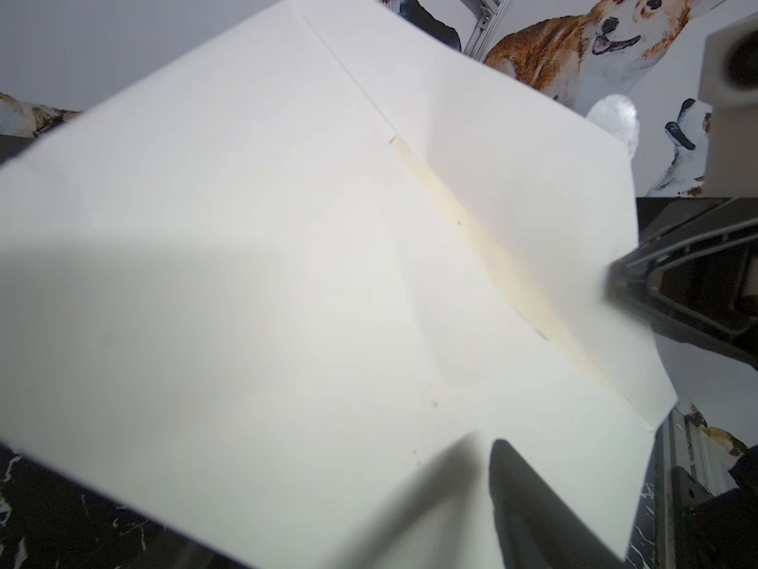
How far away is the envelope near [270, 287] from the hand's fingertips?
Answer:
About 60 millimeters.
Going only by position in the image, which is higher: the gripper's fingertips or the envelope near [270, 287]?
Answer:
The envelope near [270, 287].
